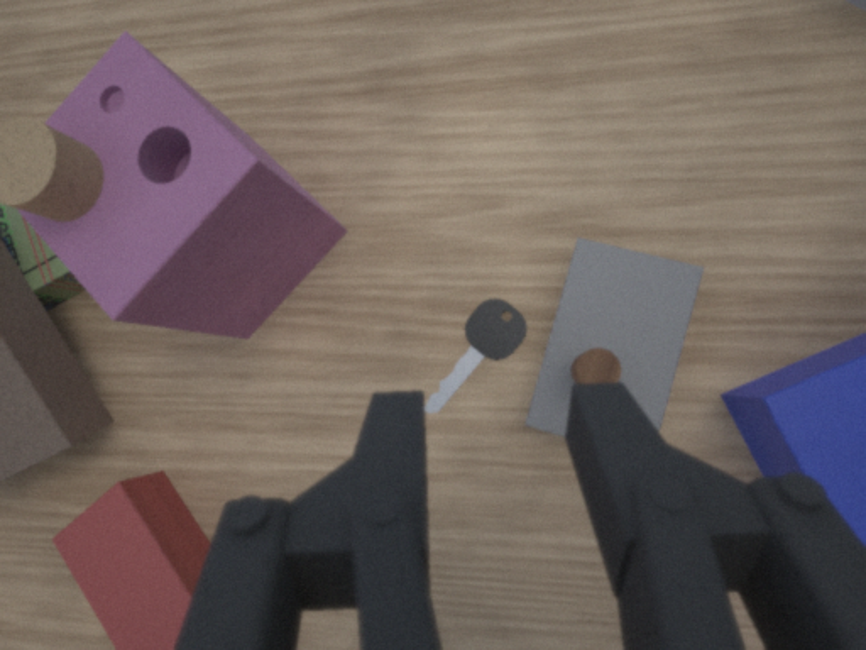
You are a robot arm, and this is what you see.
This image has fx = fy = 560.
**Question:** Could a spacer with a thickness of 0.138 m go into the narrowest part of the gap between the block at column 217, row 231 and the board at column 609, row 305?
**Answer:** No

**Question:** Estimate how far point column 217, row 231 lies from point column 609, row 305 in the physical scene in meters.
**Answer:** Roughly 0.134 m

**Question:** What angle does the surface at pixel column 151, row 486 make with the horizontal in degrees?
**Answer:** Roughly 90 deg

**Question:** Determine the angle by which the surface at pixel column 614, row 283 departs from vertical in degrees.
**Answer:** Roughly 90 deg

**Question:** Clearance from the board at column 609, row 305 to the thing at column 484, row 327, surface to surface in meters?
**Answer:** Roughly 0.009 m

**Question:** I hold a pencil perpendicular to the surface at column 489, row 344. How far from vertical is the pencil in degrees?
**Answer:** Roughly 0 deg

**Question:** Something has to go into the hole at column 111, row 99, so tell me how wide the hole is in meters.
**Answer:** Roughly 0.009 m

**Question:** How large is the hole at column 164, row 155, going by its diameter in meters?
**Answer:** Roughly 0.018 m

